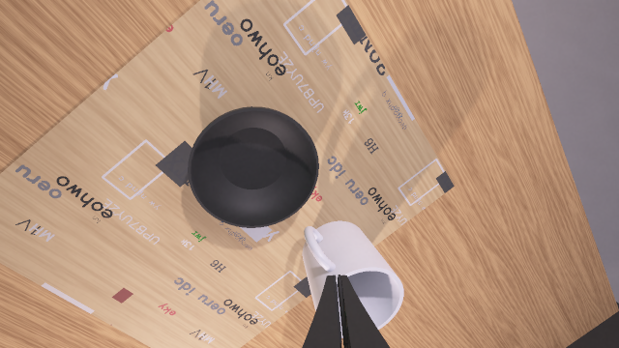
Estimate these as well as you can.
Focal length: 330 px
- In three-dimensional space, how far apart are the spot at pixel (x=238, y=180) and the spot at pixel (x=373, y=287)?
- 8 inches
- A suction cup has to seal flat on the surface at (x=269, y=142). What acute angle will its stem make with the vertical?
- 0 deg
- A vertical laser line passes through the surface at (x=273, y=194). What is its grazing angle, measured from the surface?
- 56 deg
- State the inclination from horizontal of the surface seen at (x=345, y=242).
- 87 deg
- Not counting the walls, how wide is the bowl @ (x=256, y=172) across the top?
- 5 inches
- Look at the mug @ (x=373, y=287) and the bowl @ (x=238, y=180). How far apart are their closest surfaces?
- 1 inch
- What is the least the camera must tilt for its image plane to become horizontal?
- 27 deg
